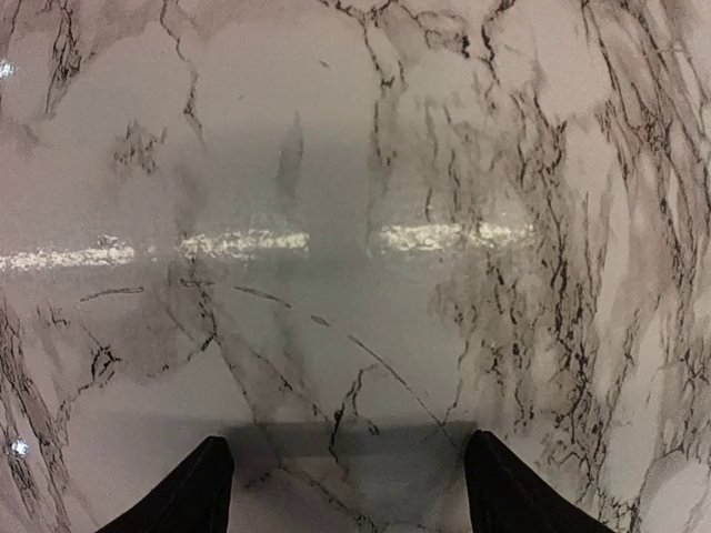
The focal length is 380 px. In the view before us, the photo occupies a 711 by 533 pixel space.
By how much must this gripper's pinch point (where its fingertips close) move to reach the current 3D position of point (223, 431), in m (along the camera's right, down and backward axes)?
(-0.034, -0.006, 0.000)

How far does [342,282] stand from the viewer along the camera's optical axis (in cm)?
9.0

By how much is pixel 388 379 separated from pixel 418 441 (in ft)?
0.069

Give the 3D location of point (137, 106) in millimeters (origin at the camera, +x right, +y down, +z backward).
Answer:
(-56, -42, -86)

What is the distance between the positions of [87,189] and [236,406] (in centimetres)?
7.2

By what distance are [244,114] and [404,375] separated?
0.076 metres

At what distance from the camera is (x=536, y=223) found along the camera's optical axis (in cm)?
9.0

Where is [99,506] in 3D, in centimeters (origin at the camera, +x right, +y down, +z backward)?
(-8.8, 8.6, -9.7)

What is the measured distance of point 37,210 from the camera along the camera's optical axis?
0.288 ft

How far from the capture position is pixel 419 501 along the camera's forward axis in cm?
9.6

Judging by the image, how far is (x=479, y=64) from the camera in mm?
86

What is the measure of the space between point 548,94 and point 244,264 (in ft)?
0.298

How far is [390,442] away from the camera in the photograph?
0.310 ft

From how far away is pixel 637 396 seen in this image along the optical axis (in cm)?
9.5

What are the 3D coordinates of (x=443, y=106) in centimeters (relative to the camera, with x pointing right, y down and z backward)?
(2.4, -3.9, -8.7)

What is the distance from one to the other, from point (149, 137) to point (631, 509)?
0.209m

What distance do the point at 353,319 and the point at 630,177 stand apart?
3.53 inches

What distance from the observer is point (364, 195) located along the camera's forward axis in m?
0.089

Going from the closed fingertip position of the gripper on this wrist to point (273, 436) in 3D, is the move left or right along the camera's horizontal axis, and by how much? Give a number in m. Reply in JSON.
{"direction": "left", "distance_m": 0.020}

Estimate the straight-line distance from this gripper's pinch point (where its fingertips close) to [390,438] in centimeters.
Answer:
1.2

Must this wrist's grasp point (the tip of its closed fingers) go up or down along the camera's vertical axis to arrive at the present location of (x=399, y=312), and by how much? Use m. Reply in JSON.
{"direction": "up", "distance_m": 0.040}

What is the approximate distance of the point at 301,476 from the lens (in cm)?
9.5
